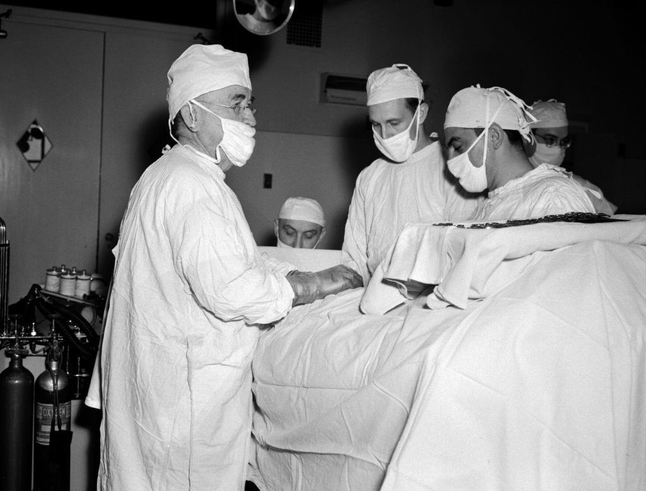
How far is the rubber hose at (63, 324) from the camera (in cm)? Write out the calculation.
Endpoints: (36, 296), (91, 356)
Physical span ≈ 34.7 cm
Span in the image = √((91 − 36)² + (356 − 296)²) = 81 px
Focal length ≈ 660 px
Distance from the camera = focal length × physical span / span in the image = 660 × 34.7 / 81 = 282.7 cm
